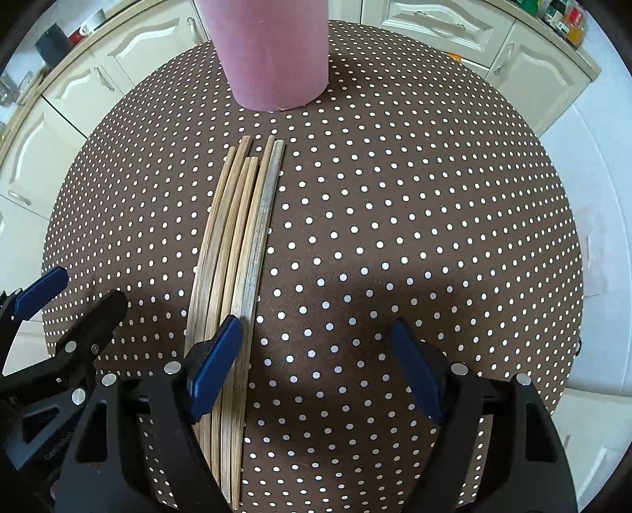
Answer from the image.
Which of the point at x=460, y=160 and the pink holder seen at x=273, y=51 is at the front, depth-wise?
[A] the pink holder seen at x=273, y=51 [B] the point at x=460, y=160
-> [A]
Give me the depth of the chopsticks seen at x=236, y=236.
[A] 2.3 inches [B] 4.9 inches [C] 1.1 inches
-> [B]
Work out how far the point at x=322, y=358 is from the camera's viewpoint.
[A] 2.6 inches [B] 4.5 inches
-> [B]
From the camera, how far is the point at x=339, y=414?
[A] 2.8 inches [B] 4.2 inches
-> [B]
